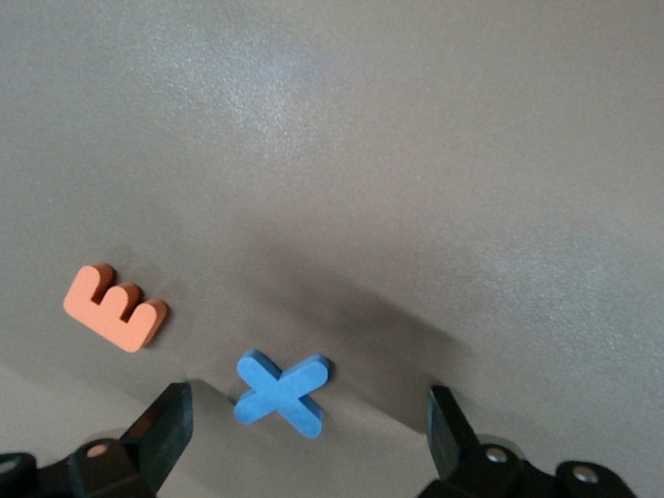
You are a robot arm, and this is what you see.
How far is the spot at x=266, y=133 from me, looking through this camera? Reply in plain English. 13.3 cm from the camera.
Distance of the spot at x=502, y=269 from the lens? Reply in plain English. Maybe 13.6 cm.
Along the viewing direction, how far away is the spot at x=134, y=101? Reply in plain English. 13.3 cm, roughly.
